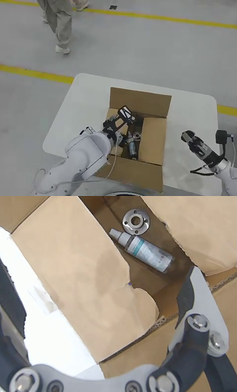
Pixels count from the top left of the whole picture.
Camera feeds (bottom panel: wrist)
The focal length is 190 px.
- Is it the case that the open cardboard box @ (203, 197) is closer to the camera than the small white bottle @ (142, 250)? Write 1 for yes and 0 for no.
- 1
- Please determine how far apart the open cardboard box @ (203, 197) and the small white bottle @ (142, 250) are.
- Roughly 148 millimeters
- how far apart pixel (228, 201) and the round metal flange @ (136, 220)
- Roughly 189 millimeters
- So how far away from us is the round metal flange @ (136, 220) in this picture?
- Roughly 381 millimeters
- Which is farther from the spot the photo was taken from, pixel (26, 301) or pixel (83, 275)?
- Pixel (26, 301)
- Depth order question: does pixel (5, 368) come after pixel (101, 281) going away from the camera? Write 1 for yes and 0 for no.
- 0
